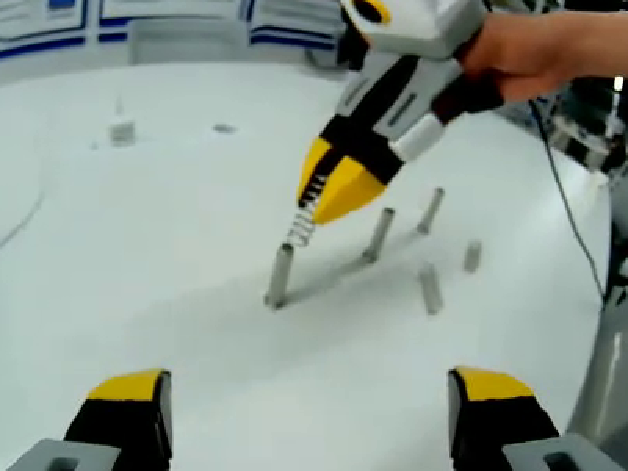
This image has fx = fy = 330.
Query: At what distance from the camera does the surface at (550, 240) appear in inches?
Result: 18.5
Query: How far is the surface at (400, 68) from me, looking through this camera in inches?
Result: 7.7
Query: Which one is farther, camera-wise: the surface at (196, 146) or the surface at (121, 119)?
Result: surface at (196, 146)
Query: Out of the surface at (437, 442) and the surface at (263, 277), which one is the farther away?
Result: surface at (263, 277)
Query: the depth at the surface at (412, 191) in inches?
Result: 18.6
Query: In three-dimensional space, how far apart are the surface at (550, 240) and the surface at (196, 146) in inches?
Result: 23.3
